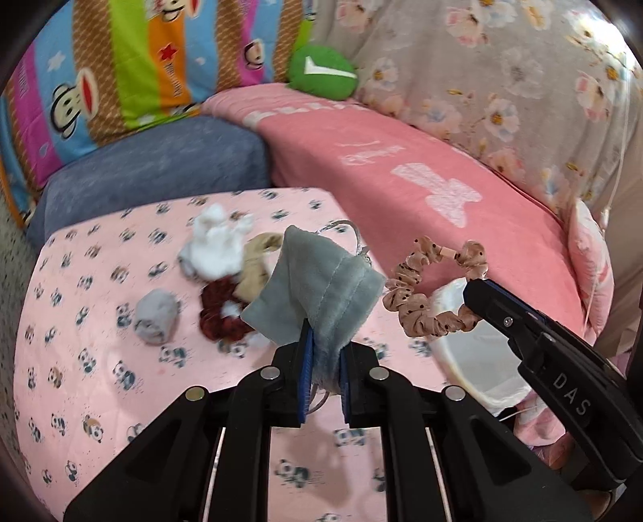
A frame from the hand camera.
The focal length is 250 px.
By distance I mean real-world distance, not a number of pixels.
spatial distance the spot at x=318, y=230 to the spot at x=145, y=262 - 0.287 m.
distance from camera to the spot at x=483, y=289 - 0.110 m.
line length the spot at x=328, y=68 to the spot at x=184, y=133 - 0.747 m.
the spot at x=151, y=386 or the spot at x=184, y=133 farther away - The spot at x=184, y=133.
